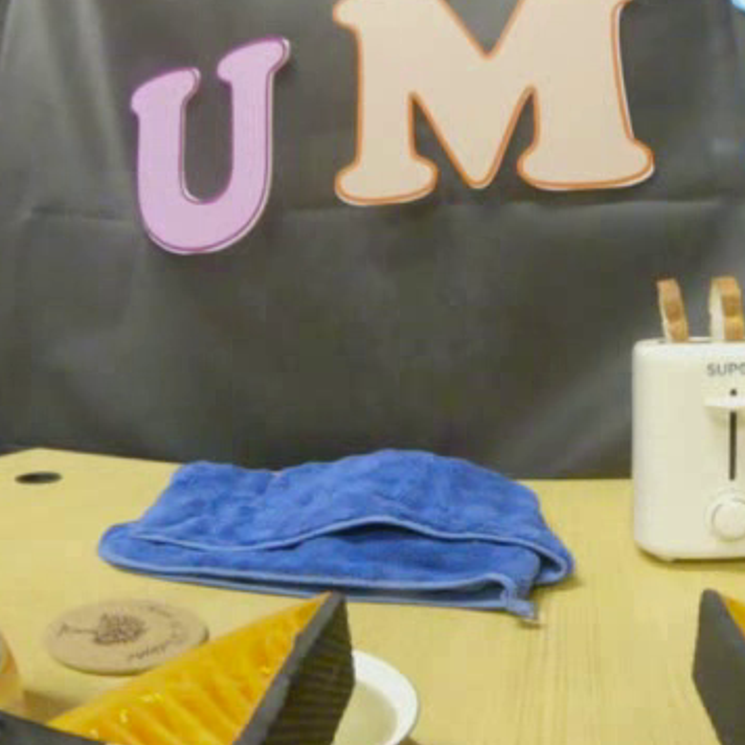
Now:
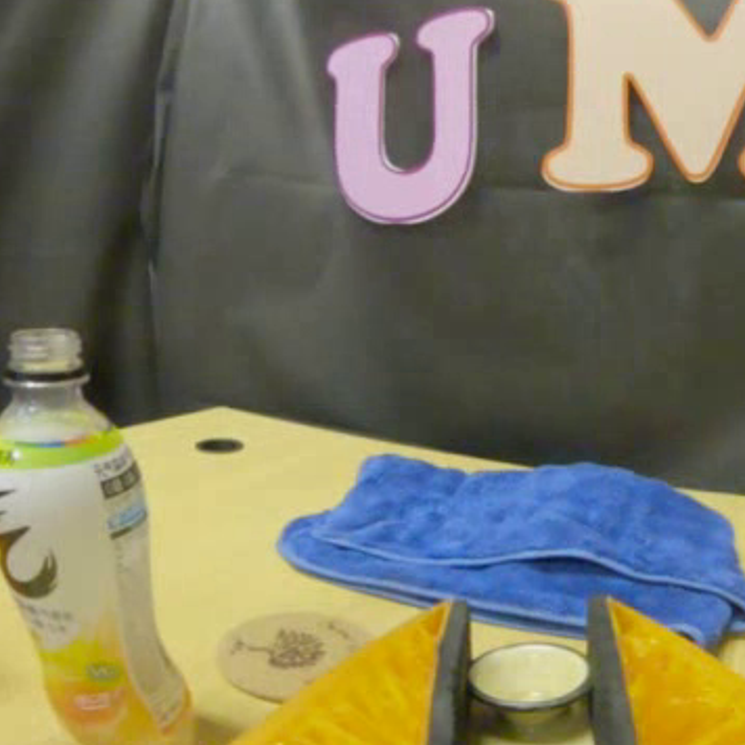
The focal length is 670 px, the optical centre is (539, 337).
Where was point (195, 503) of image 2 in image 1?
[19, 524]
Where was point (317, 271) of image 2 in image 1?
[121, 304]
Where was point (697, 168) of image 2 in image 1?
[479, 175]
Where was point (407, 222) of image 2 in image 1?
[207, 251]
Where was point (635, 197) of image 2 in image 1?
[422, 208]
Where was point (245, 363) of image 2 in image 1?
[57, 402]
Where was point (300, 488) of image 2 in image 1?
[117, 505]
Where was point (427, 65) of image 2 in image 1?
[226, 96]
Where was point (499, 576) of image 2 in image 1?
[309, 551]
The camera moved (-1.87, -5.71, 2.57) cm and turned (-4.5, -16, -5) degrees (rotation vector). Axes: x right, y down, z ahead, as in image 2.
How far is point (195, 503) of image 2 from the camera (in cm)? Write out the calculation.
Match in image 1: (19, 524)
Lens distortion: too large to triangulate
Estimated depth ≈ 53.1 cm
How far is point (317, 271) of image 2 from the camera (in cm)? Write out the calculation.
Match in image 1: (121, 304)
Lens distortion: too large to triangulate
Estimated depth ≈ 89.4 cm
